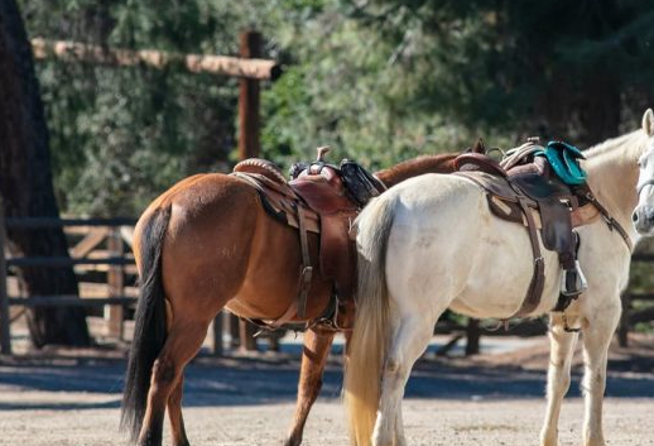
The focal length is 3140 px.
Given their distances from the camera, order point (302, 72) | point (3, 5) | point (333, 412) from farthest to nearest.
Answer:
point (302, 72) → point (3, 5) → point (333, 412)

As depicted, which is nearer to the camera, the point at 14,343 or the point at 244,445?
the point at 244,445

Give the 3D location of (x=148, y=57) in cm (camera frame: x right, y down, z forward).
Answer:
(-233, -215, 4089)

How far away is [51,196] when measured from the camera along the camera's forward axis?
38194mm

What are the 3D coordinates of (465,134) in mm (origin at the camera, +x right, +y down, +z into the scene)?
(1798, -1149, 40813)

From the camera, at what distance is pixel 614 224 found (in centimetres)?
1914

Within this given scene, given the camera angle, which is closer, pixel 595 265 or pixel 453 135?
pixel 595 265

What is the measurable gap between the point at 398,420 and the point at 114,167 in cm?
4206

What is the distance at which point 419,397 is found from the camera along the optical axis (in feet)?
103

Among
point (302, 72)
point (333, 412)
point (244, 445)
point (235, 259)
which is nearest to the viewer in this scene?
point (235, 259)

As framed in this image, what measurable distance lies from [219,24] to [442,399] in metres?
13.2

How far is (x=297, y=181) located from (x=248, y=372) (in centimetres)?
1549

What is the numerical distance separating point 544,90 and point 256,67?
4.26 meters

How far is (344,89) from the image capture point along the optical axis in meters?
43.6

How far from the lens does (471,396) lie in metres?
31.5

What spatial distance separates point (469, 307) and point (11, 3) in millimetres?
19557

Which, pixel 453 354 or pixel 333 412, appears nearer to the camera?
pixel 333 412

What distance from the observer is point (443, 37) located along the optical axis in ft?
132

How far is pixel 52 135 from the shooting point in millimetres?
44416

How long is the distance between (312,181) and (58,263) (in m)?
16.7

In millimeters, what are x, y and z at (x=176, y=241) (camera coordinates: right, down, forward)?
(-826, 104, 17173)

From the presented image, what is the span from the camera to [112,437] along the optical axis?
2276cm

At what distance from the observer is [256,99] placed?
1517 inches
